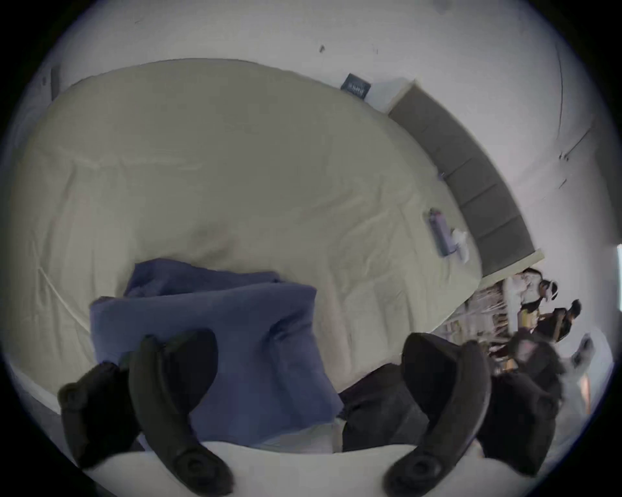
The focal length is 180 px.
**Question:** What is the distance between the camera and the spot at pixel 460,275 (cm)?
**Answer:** 50.6 centimetres

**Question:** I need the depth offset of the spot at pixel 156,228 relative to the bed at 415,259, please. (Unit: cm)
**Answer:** -24.9 centimetres

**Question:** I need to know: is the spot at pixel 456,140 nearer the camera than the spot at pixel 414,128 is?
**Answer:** yes

